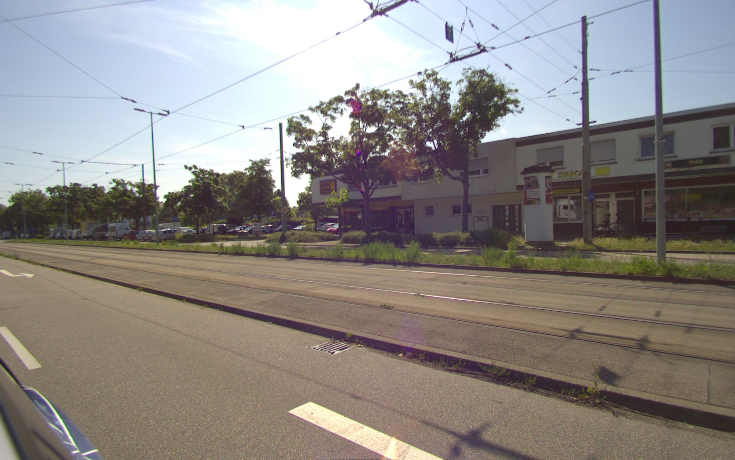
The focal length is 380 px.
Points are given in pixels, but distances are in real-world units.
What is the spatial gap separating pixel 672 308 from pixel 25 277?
62.1 feet

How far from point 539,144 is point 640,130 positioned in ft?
18.5

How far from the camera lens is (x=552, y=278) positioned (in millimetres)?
9302

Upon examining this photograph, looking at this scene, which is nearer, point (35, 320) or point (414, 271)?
point (35, 320)

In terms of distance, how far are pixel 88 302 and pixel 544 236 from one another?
63.3 feet

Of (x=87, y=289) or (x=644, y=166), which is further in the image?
(x=644, y=166)

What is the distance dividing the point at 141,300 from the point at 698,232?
23963mm

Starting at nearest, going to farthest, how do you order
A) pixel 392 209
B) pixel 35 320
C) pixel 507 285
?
pixel 35 320
pixel 507 285
pixel 392 209

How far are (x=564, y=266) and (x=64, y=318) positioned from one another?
1091 centimetres

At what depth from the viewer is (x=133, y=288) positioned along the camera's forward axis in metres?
10.5

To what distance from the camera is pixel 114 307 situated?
790cm

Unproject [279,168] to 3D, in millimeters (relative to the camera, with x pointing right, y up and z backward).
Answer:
(-7454, 5311, -34695)

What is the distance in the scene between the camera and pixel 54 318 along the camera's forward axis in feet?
22.5

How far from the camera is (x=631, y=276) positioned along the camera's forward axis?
8.69m

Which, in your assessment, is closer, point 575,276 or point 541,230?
point 575,276

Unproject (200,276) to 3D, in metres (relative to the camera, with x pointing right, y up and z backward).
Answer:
(-5.15, -1.49, -12.20)

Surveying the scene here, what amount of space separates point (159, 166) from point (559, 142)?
26968 mm

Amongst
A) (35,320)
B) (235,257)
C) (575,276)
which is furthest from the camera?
(235,257)

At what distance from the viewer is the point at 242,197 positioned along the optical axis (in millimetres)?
48081

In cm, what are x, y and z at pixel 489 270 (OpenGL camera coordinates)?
(361, -114, -1081)

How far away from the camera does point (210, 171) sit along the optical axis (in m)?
47.7

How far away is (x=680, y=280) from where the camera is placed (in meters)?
8.09

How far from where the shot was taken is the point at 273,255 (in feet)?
58.2
